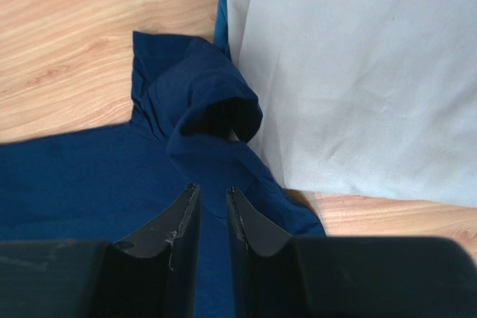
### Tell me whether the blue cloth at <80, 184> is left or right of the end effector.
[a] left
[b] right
[a] left

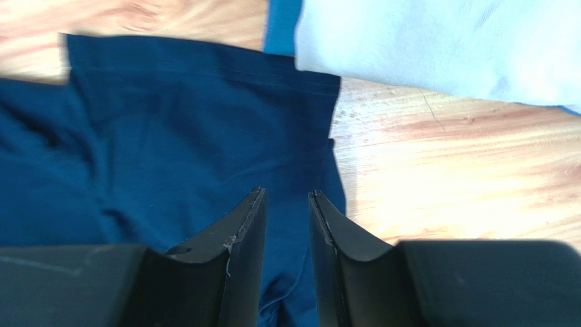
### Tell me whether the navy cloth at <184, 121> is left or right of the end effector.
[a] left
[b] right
[a] left

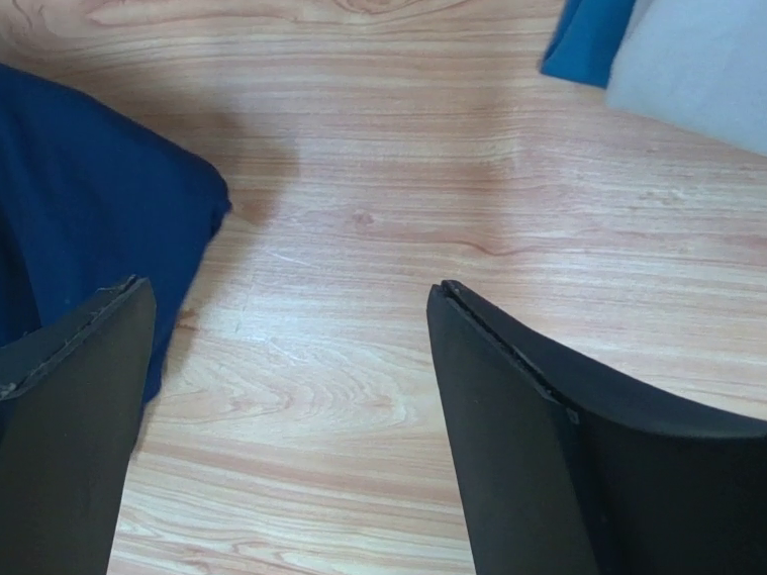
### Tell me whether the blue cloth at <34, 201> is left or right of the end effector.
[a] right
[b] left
[b] left

